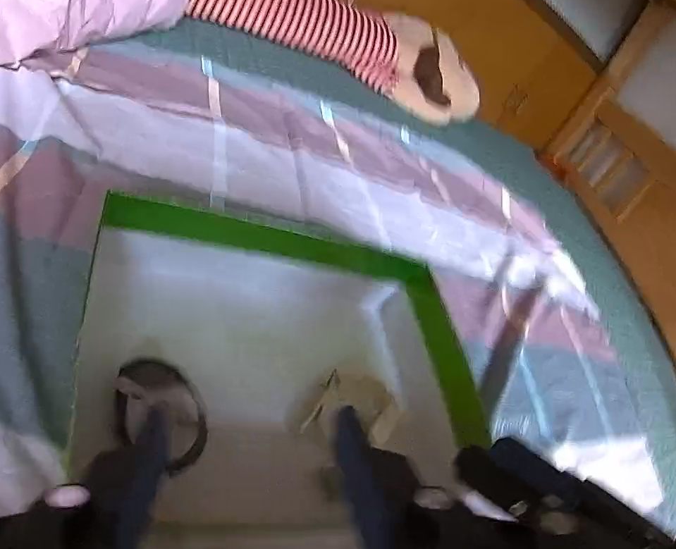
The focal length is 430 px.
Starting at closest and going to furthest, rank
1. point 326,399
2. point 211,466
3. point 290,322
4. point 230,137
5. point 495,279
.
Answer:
point 211,466 → point 326,399 → point 290,322 → point 230,137 → point 495,279

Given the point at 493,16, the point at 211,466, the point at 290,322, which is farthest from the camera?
the point at 493,16

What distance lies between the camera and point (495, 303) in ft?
1.884

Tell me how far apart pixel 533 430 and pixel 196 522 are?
0.396m

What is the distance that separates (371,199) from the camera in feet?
1.909

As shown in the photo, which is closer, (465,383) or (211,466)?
(211,466)

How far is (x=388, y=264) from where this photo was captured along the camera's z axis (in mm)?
383

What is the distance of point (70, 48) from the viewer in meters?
0.477

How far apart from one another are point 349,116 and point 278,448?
0.611 metres

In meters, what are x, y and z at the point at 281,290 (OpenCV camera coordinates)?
(-0.048, 0.013, 0.372)

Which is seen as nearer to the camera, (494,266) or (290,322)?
(290,322)

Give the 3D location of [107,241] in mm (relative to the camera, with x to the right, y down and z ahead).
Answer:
(-165, -26, 282)

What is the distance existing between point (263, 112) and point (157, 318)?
41.2 cm

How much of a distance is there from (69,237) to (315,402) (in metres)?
0.236

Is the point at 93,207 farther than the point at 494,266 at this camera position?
No

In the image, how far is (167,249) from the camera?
0.307 meters

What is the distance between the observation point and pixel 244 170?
1.571ft

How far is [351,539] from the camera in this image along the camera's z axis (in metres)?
0.262

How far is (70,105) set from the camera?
0.398m

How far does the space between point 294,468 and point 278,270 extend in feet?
0.517

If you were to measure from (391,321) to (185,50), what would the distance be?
1.925 ft

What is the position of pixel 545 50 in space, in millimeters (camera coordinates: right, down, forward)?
(804, -815, 1314)

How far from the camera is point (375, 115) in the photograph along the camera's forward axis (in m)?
0.836
